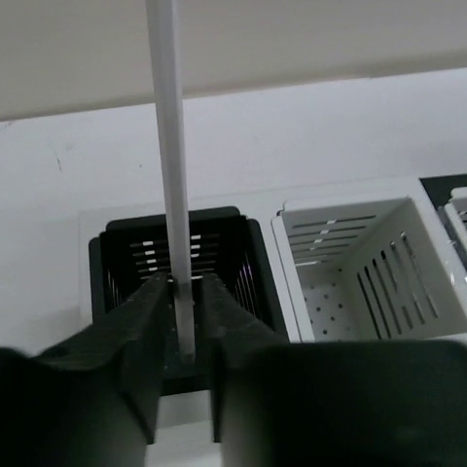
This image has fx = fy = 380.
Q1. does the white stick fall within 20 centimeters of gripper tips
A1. yes

